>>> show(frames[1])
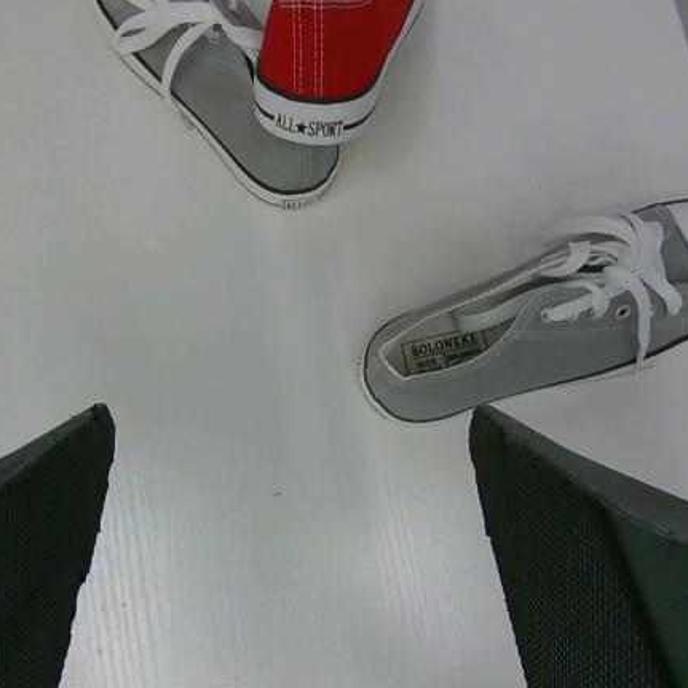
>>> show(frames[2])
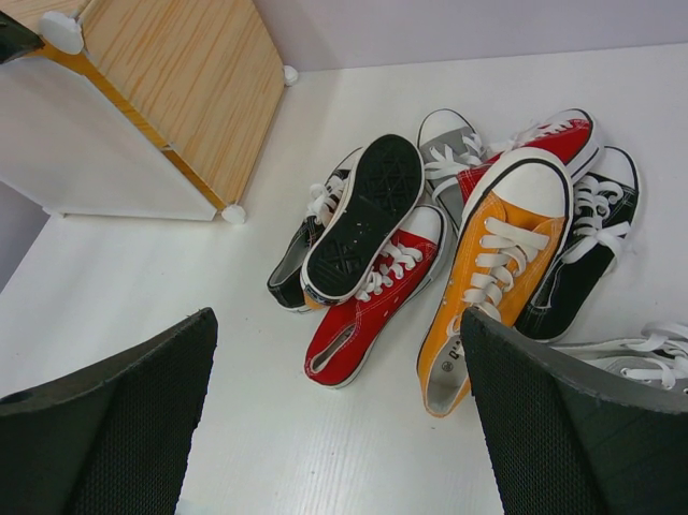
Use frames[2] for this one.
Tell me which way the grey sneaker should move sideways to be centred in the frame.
Left

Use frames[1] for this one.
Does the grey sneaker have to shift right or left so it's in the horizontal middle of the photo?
Left

